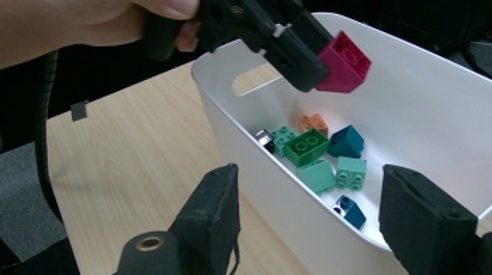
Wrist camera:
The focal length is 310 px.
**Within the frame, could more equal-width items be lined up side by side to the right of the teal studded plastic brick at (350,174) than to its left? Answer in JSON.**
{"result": "no"}

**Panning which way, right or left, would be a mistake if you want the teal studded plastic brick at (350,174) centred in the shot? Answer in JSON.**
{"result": "left"}

